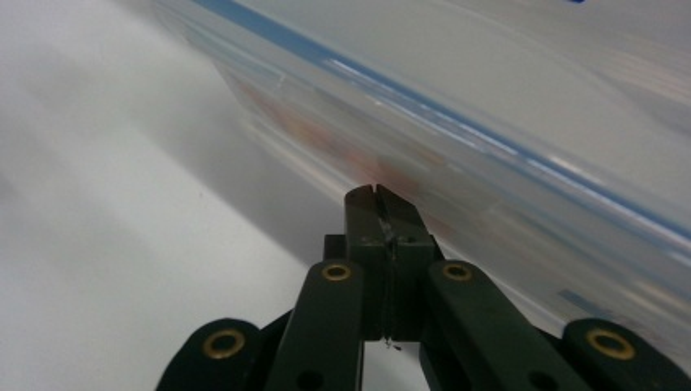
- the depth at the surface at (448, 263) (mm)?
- about 76 millimetres
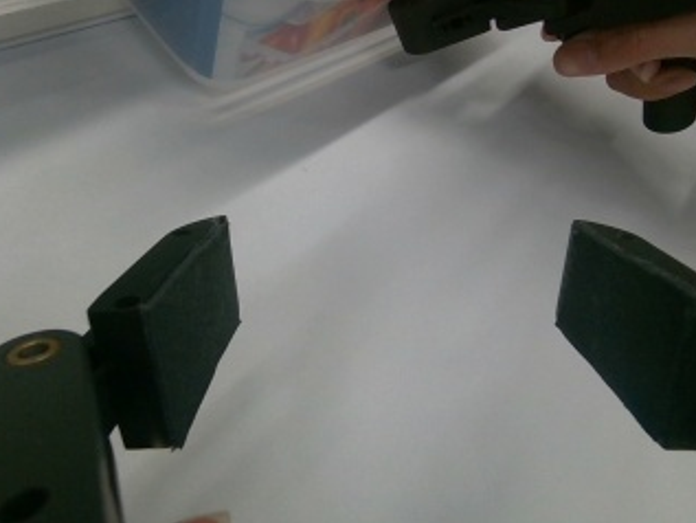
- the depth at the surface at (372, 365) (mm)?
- about 163 millimetres
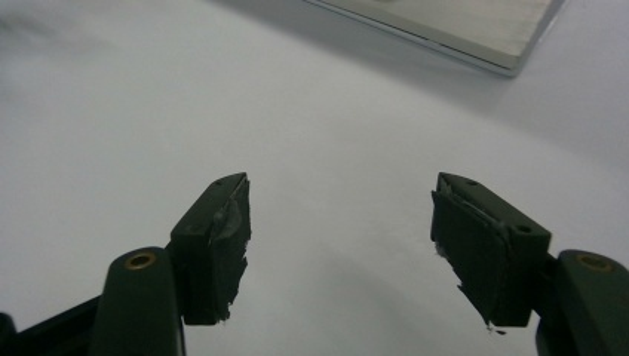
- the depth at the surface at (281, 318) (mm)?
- about 149 millimetres
